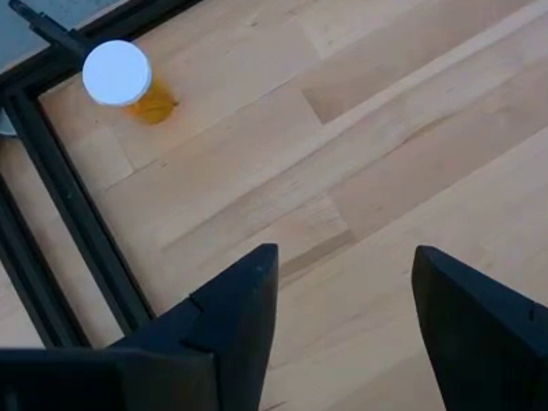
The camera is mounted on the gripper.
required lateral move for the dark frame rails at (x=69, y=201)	left
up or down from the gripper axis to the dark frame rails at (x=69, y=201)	down
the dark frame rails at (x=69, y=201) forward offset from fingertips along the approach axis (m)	0.22
